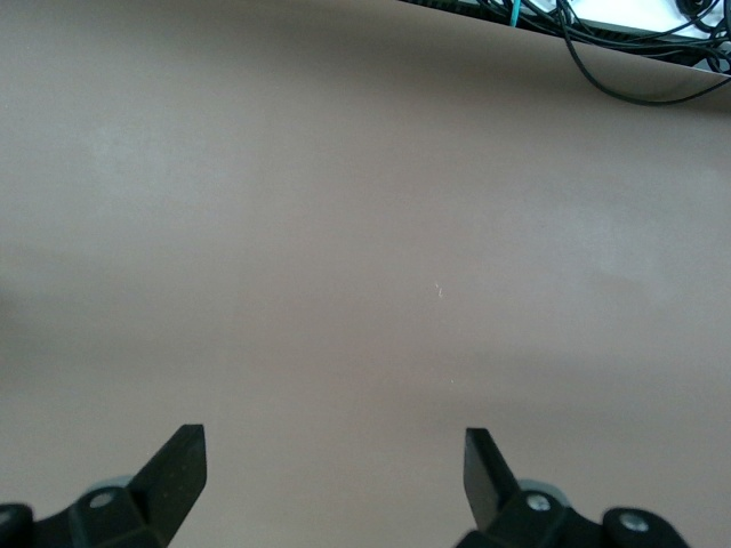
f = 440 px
- Depth reading at the surface at 207,403?
(1) 22.9 cm
(2) 36.3 cm
(3) 14.4 cm
(4) 57.6 cm
- 4
- Find the depth of the surface at 71,65.
(1) 179.9 cm
(2) 328.3 cm
(3) 54.0 cm
(4) 98.6 cm
- 3
- I'm wondering how far the surface at 489,376 is from the surface at 359,242.
(1) 72.3 cm
(2) 42.6 cm
(3) 14.8 cm
(4) 25.1 cm
- 4
- how far apart the surface at 344,322 and the surface at 71,65
(1) 46.6 cm
(2) 89.4 cm
- 1
- In the actual world, the surface at 262,453 is how far from the surface at 616,179?
(1) 59.8 cm
(2) 121.4 cm
- 1
- Judge whether the surface at 262,453 lies more than 100 cm away from the camera.
(1) No
(2) Yes
- 1
